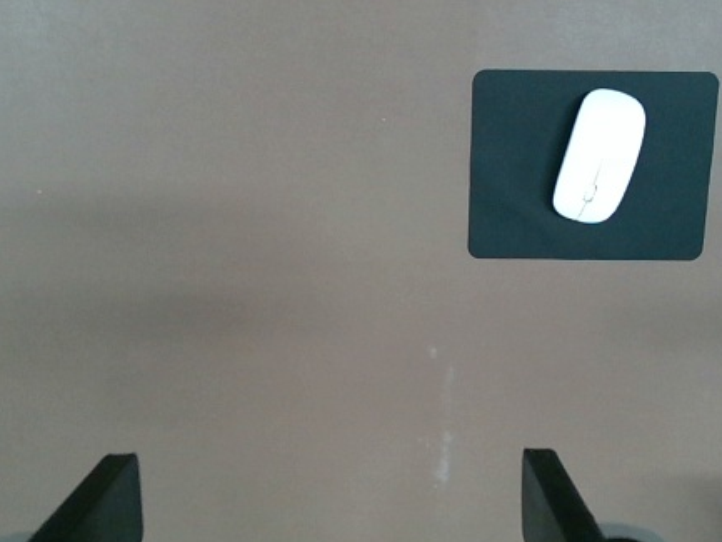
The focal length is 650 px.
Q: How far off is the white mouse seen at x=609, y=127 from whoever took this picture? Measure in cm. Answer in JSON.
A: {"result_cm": 52.8}
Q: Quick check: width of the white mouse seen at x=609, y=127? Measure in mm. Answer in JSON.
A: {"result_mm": 59}
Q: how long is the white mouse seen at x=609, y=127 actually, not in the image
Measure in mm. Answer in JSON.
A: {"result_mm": 111}
